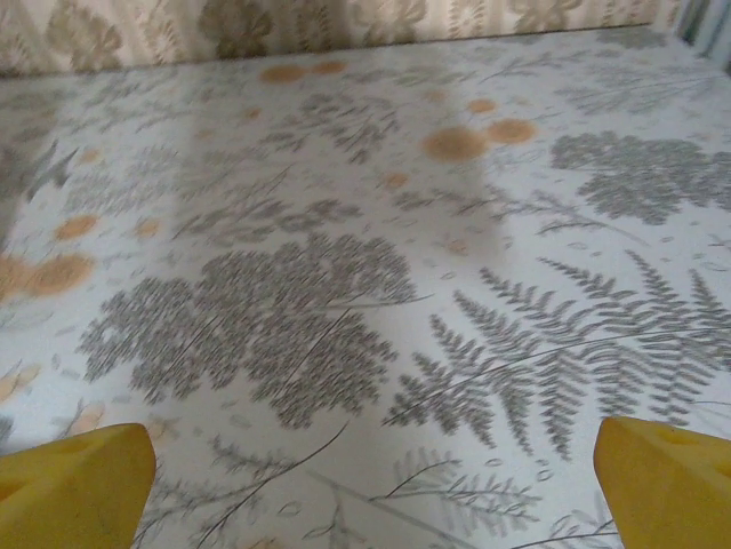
**Question:** Checking: how far is the spot at column 617, row 198 from the spot at column 549, row 432 in metres? Format: JSON
**Answer:** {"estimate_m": 0.148}

**Question:** In terms of distance from the camera, does the spot at column 408, row 496 exceed the spot at column 326, row 199? Format: JSON
**Answer:** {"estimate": false}

**Question:** Could you work out the distance between the spot at column 326, row 199 and the spot at column 257, row 273 in metres? Format: JSON
**Answer:** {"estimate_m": 0.065}

**Question:** Say how far the spot at column 460, row 444 is from the spot at column 408, row 496. (in metres) Format: JSON
**Answer:** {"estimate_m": 0.026}

